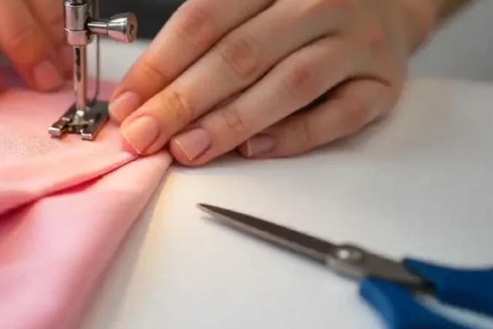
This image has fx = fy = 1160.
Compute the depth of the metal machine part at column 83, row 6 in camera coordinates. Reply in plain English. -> 40.0 cm.
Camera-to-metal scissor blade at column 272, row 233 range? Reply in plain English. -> That's 36.0 cm.
